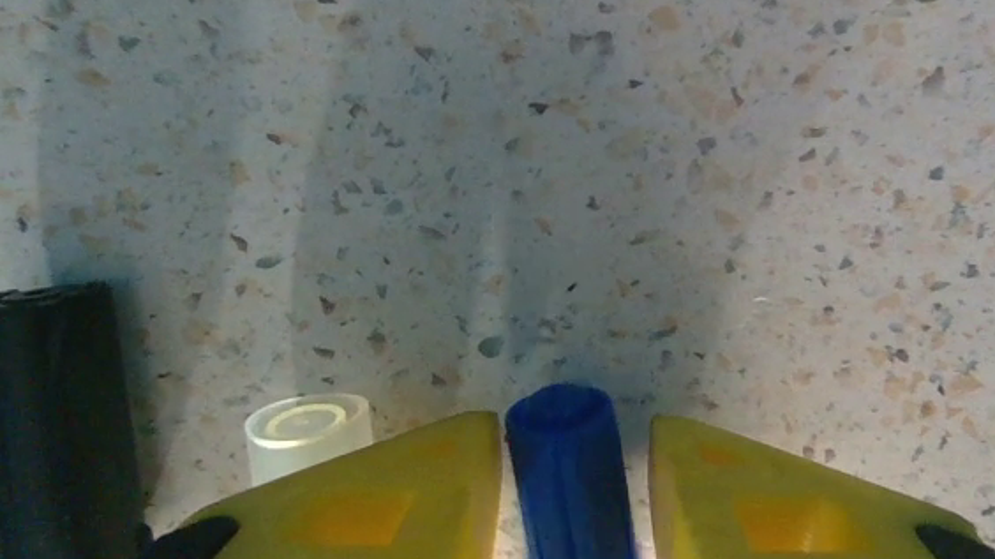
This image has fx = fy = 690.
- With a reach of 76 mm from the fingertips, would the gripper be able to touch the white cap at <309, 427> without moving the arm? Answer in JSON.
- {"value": true}
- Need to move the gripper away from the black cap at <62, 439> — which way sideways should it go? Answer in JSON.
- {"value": "right"}
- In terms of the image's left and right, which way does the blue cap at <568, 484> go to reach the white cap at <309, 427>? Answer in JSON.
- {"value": "left"}
